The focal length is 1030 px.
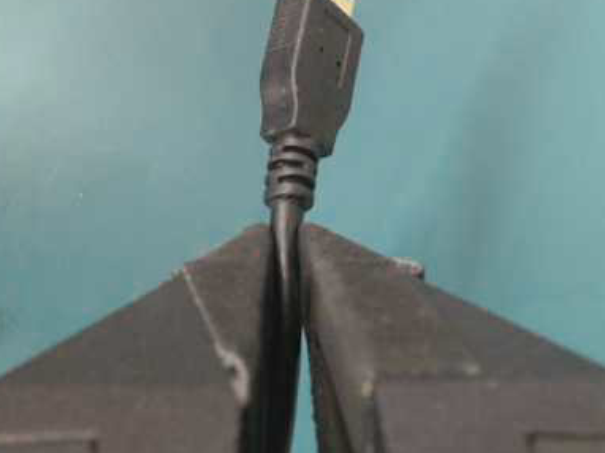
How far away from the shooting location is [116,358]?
9.5cm

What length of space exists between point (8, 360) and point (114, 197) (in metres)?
0.04

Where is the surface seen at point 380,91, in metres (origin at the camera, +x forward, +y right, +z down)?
(0.243, 0.018, -0.032)

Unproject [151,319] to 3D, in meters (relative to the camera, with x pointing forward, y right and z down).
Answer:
(0.107, -0.016, 0.010)

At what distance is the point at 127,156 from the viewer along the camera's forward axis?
22.6 centimetres

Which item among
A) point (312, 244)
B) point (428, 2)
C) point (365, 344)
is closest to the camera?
point (365, 344)

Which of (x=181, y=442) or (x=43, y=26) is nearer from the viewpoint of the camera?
(x=181, y=442)

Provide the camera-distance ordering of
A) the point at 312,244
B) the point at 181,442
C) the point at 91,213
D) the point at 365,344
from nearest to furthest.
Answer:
the point at 181,442 < the point at 365,344 < the point at 312,244 < the point at 91,213

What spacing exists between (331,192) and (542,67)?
0.210 ft

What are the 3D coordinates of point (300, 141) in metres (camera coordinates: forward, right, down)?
(0.143, 0.000, -0.012)

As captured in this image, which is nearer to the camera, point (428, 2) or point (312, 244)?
point (312, 244)

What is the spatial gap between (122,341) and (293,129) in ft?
0.17

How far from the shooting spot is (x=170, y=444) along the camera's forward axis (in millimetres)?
80

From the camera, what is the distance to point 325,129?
0.483 ft

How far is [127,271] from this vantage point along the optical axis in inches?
8.53

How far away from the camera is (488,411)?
0.284 feet

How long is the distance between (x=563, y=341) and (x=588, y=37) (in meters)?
0.08

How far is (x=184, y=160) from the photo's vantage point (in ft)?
0.75

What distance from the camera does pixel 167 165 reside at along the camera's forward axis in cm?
22.7

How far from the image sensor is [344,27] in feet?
0.51

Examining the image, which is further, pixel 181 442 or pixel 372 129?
pixel 372 129

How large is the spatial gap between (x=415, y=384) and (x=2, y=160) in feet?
0.49

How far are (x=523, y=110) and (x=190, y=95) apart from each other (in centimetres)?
7.9
